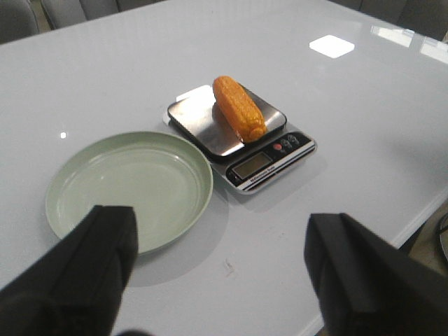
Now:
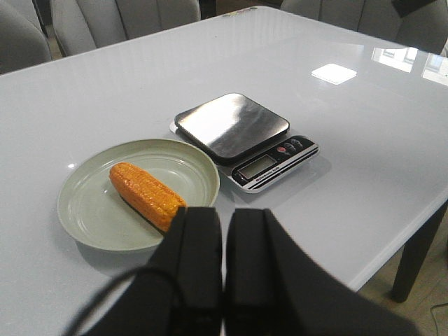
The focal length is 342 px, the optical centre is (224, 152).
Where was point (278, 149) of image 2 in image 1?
[275, 146]
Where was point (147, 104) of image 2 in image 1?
[139, 89]
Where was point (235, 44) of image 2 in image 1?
[232, 22]
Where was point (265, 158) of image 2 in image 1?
[261, 156]
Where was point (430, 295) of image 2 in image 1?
hidden
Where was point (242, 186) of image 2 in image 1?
[236, 187]
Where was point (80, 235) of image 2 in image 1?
hidden
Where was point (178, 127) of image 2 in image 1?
[171, 119]
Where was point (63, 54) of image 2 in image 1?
[50, 26]
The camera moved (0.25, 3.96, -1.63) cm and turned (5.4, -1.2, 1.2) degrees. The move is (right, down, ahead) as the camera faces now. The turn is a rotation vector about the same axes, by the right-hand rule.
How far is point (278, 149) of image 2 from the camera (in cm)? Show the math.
Match in image 1: (275, 146)
Lens distortion: small
Corrected for the turn = (275, 146) rotated by (-5.4, 1.2, -1.2) degrees = (283, 177)
Parallax in y = 177 - 149 = 28 px
Pixels from centre = 177 - 152 = 25 px
Depth = (focal length * move down - pixels from centre * move ahead) / parallax = (342 * 3.96 - 25 * (-1.63)) / 28 = (1354.32 - (-40.75)) / 28 = 1395.07 / 28 = 49.8 cm
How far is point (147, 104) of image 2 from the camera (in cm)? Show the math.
Match in image 1: (139, 89)
Lens distortion: small
Corrected for the turn = (139, 89) rotated by (-5.4, 1.2, -1.2) degrees = (147, 124)
Parallax in y = 124 - 104 = 20 px
Pixels from centre = 124 - 152 = -28 px
Depth = (focal length * move down - pixels from centre * move ahead) / parallax = (342 * 3.96 - (-28) * (-1.63)) / 20 = (1354.32 - 45.64) / 20 = 1308.68 / 20 = 65.4 cm
